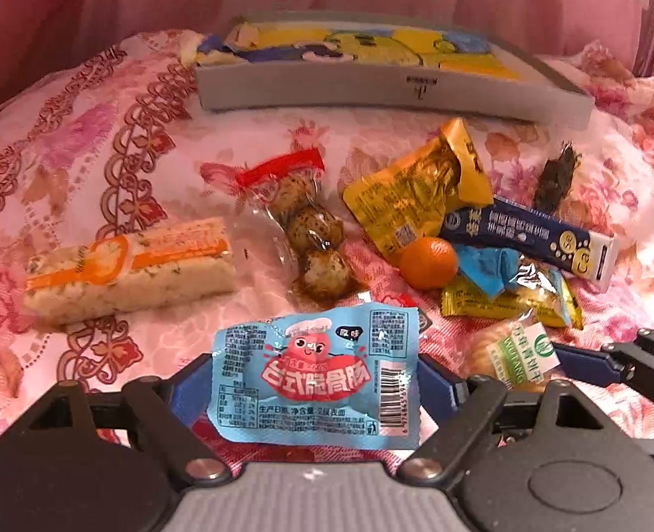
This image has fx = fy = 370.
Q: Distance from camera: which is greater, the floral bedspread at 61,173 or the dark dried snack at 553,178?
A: The dark dried snack is farther.
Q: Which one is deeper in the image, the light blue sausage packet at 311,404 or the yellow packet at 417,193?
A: The yellow packet, it's more distant.
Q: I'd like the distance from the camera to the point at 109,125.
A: Roughly 22.7 cm from the viewpoint.
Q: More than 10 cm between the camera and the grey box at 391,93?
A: Yep
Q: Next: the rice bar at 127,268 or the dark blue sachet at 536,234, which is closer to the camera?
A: The rice bar.
